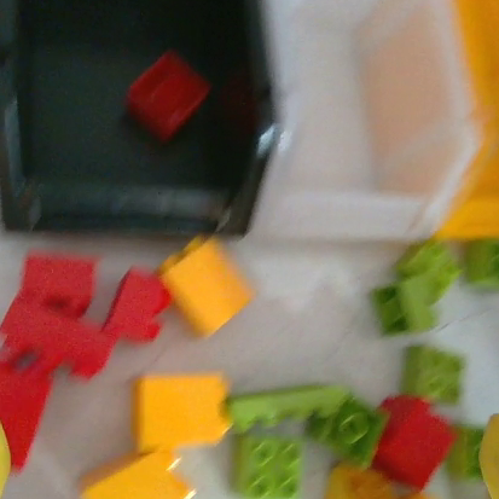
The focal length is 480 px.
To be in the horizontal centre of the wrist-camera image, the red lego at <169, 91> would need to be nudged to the right.
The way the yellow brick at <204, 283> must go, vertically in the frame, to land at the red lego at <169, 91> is up.
